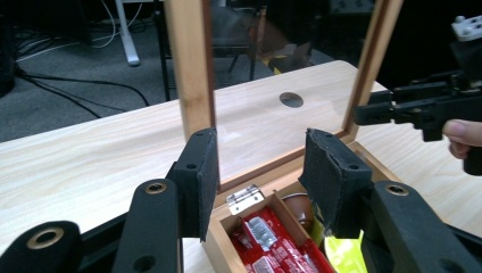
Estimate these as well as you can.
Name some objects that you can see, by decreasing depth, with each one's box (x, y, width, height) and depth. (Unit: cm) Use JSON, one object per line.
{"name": "brown round container", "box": [282, 193, 32, 40], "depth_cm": 27.5}
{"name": "wooden box", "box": [168, 1, 233, 271], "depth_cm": 27.3}
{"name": "red snack packet", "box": [299, 239, 36, 34], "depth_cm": 22.5}

